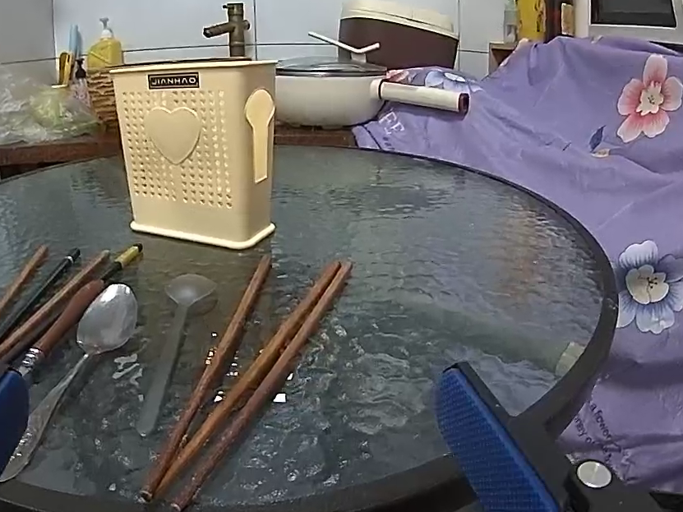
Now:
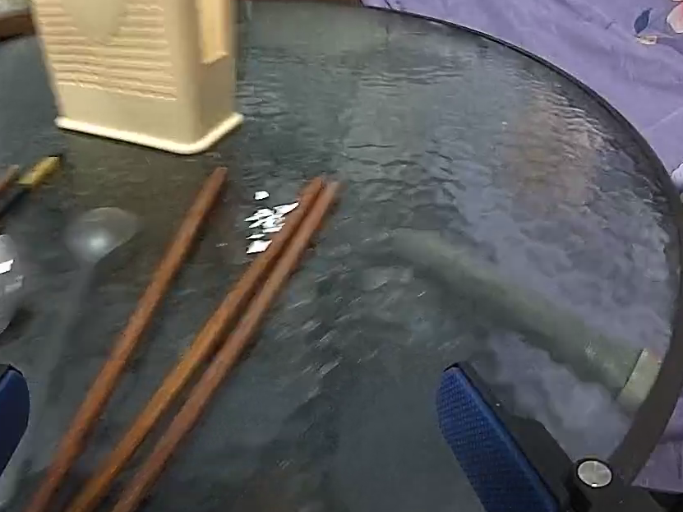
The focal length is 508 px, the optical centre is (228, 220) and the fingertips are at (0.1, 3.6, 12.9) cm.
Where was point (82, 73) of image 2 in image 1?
[157, 187]
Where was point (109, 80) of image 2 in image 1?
[179, 193]
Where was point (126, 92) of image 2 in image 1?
[192, 202]
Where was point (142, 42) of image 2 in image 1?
[209, 165]
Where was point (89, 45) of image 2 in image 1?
[166, 165]
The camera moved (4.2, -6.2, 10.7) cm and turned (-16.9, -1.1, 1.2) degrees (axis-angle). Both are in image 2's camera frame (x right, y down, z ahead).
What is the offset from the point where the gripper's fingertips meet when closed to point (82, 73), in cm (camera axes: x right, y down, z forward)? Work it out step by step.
In image 1: (157, 187)
Lens distortion: too large to triangulate
Depth by eye ≈ 32.9 cm
Right of the camera ≈ -10.1 cm
Down from the camera ≈ -10.2 cm
From the fingertips = (right, down, depth) - fingertips = (-10.1, -10.2, 32.9) - (0.1, 3.6, 12.9) = (-10.2, -13.8, 20.0) cm
Would closing now pinch that exact spot? no
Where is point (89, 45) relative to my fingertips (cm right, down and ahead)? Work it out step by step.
In image 1: (166, 165)
Lens distortion: too large to triangulate
Depth by eye ≈ 30.8 cm
Right of the camera ≈ -9.0 cm
Down from the camera ≈ -11.4 cm
From the fingertips = (right, down, depth) - fingertips = (-9.0, -11.4, 30.8) - (0.1, 3.6, 12.9) = (-9.1, -15.0, 17.9) cm
Would closing now pinch that exact spot? no
